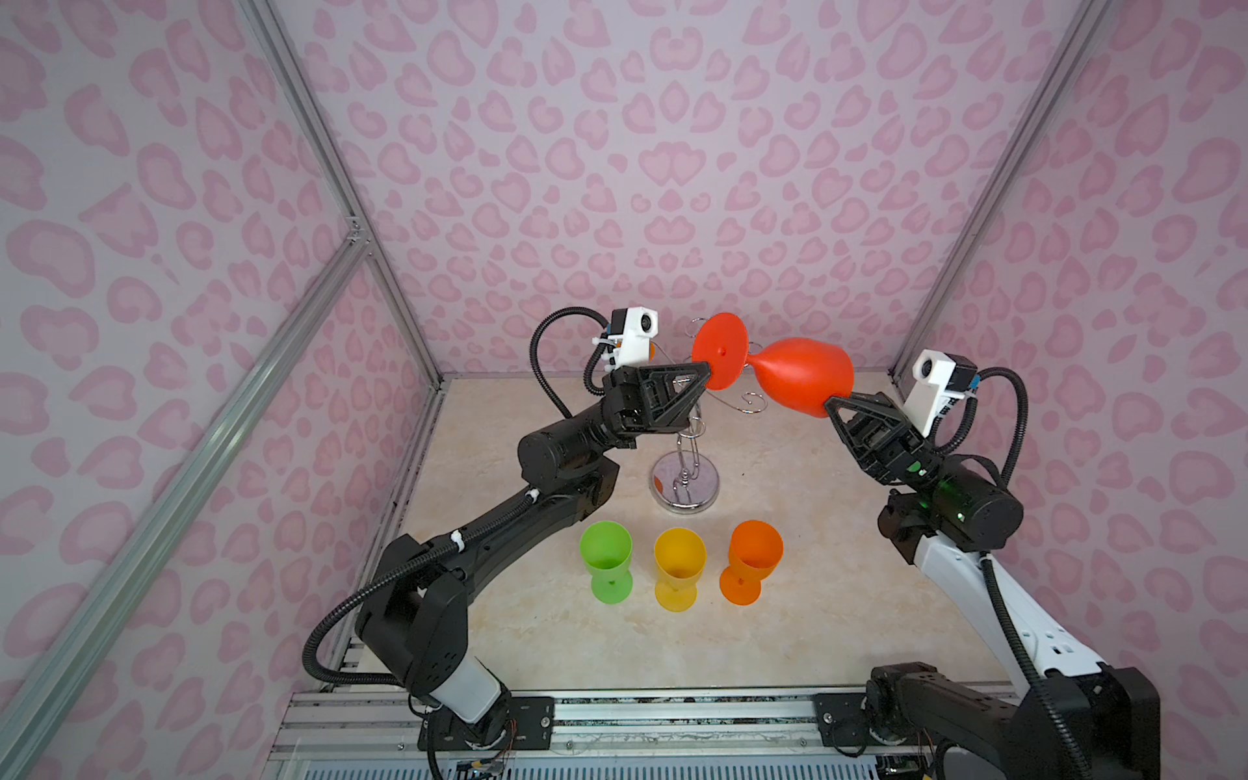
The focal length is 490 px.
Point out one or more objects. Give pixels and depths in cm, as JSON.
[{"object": "yellow wine glass", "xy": [680, 555], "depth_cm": 81.3}]
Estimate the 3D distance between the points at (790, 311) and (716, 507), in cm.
49.3
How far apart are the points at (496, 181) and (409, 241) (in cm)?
23.4
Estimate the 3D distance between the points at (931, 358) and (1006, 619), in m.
0.254
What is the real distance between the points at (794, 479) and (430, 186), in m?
0.920
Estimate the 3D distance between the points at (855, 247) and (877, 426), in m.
0.638
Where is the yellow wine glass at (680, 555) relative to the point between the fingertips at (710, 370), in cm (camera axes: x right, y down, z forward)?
-0.3, 27.9, 33.0
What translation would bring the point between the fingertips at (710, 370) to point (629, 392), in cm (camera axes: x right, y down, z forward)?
-8.1, 2.1, 2.4
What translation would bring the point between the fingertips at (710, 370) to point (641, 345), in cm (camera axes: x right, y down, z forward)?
-6.9, -3.3, 5.2
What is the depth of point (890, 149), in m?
0.865
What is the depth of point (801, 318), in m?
1.138
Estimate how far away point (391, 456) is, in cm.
109.2
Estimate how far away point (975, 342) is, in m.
0.999
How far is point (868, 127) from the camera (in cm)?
83.7
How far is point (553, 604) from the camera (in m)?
0.872
